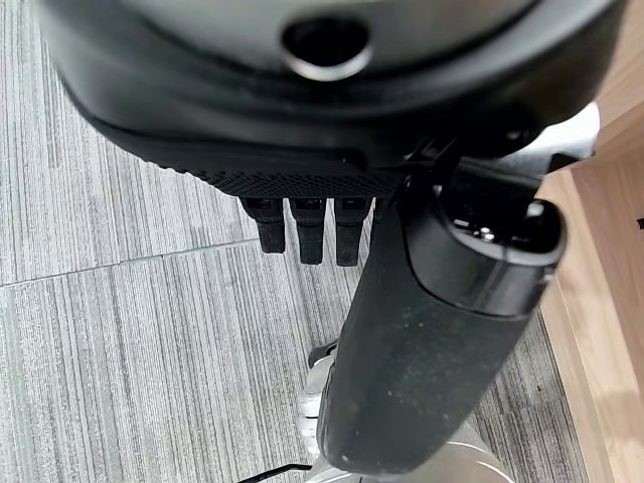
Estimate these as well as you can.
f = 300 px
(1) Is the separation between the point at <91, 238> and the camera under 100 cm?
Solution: yes
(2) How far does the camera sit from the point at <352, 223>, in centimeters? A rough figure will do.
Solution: Close to 14 cm.
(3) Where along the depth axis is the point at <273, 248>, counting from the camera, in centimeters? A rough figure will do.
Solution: The depth is 17 cm.
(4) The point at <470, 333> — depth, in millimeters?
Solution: Approximately 63 mm.
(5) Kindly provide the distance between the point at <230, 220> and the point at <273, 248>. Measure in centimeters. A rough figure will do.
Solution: Straight line: 51 cm.
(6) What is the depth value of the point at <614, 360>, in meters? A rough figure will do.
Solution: About 0.59 m.
